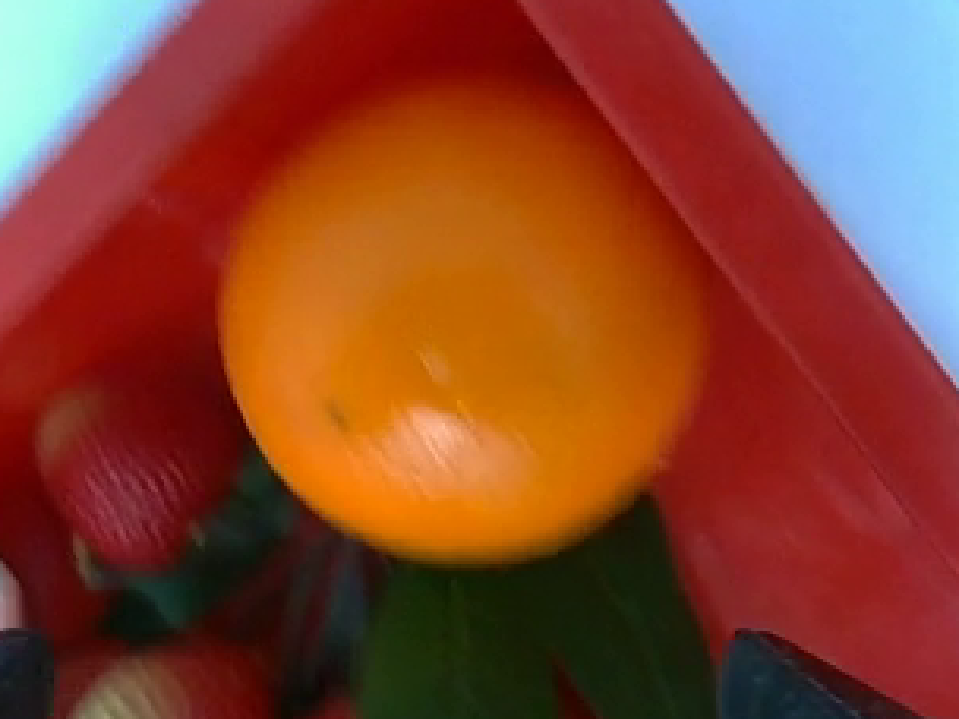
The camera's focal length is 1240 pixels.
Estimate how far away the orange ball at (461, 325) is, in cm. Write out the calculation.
Physical size ~ 7.2 cm
Opposite edges: (319, 135), (607, 519)
Size in the image = sqrt((607 - 319)**2 + (519 - 135)**2) = 480 px
Distance = focal length * physical size / size in the image = 1240 * 7.2 / 480 = 18.6 cm
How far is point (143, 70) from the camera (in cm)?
17.6
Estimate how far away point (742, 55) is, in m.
0.216
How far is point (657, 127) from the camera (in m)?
0.157
